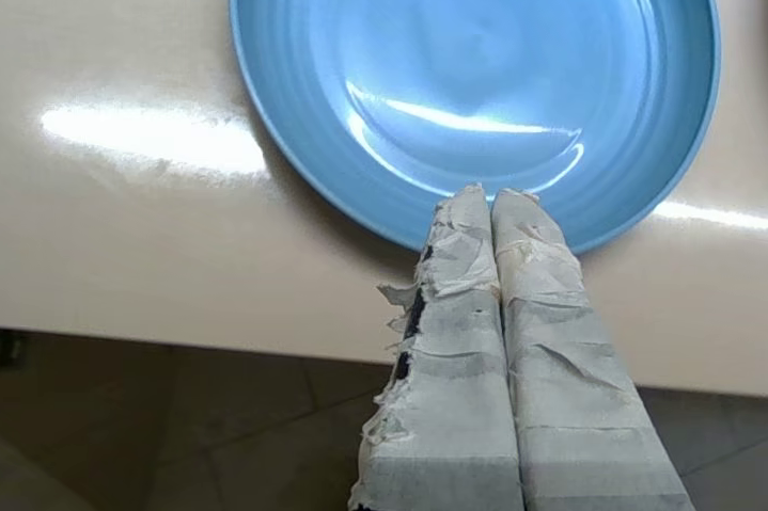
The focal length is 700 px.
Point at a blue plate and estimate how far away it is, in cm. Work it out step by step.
Position in the image: (475, 30)
Endpoints: (238, 57), (718, 57)
Size in pixels = 718 - 238 = 480 px
Actual size ≈ 19.5 cm
Depth = focal length × actual size / size in pixels = 700 × 19.5 / 480 = 28.4 cm
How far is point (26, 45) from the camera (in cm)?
25.3
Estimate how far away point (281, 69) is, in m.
0.26
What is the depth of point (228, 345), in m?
0.26
